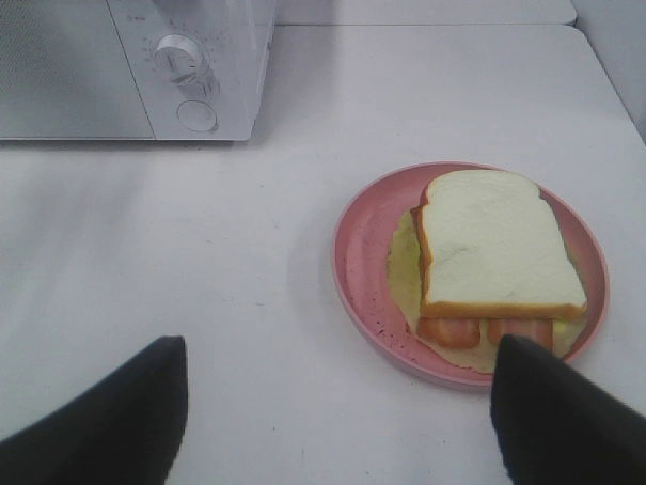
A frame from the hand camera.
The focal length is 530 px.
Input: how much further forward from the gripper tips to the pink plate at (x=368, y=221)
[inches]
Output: About 13.1 inches, forward only.
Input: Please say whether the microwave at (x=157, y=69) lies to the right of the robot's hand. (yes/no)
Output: no
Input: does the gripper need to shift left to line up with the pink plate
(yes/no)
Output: no
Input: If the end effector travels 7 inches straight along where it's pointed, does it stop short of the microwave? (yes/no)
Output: yes
